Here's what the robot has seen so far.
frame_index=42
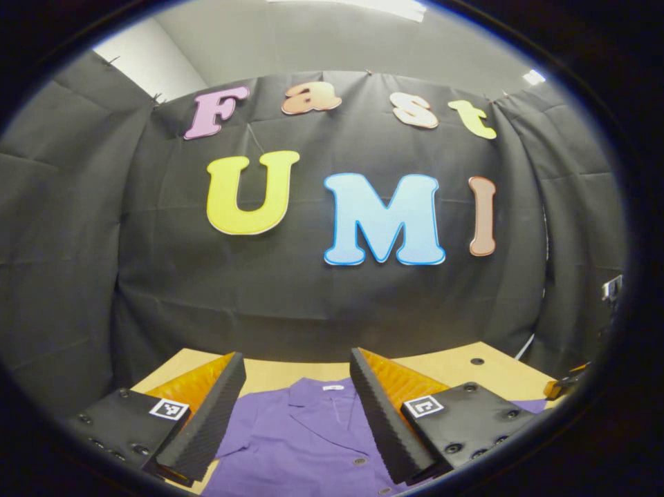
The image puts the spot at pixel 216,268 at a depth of 0.660 metres.
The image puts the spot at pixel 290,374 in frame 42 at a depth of 0.559 metres.
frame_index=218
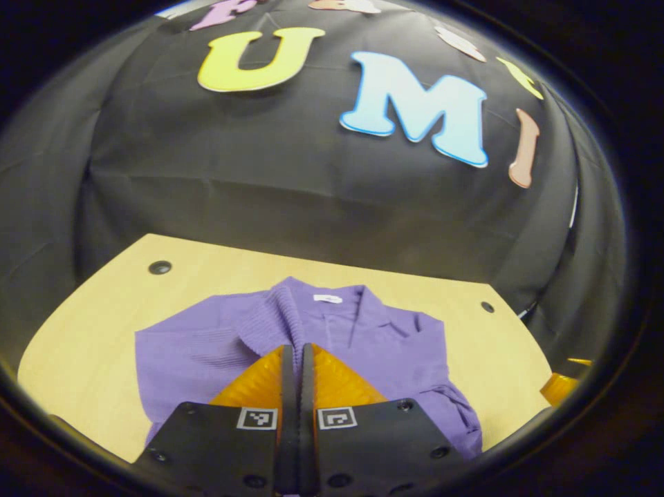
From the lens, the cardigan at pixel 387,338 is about 0.330 metres away.
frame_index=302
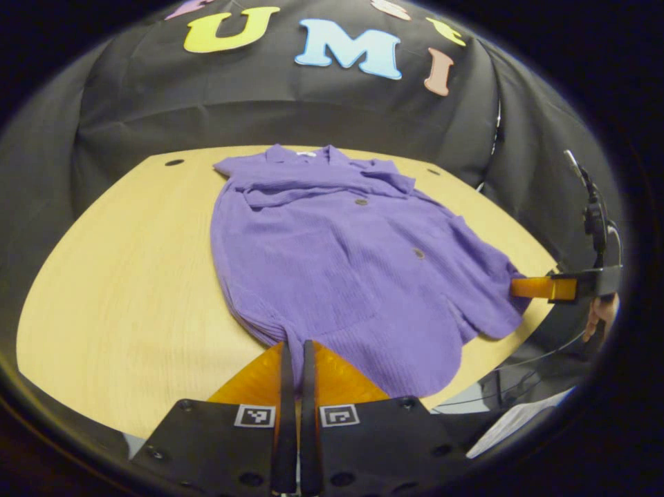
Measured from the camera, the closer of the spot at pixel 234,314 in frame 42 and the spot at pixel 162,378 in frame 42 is the spot at pixel 162,378 in frame 42.
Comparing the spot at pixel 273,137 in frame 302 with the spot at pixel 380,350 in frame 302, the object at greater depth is the spot at pixel 273,137 in frame 302.
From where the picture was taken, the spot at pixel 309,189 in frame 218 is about 0.501 metres away.
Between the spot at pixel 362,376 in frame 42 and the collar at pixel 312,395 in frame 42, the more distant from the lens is the collar at pixel 312,395 in frame 42.
